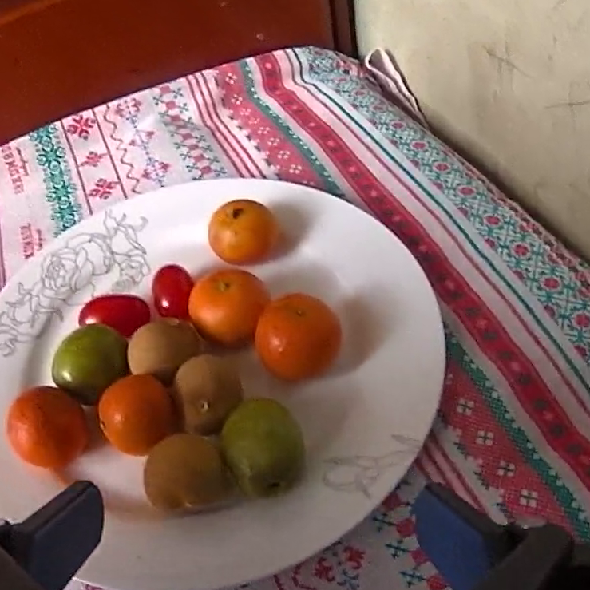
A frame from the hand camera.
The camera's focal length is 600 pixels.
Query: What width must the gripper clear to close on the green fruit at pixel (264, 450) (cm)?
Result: 2.7cm
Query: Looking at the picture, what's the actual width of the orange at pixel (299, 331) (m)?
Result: 0.032m
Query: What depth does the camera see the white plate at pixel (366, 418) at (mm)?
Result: 210mm
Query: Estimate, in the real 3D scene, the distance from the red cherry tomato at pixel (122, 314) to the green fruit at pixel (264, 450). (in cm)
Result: 9.3cm
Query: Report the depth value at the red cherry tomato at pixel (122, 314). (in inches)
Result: 9.5in
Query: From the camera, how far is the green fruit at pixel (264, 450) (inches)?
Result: 7.4in
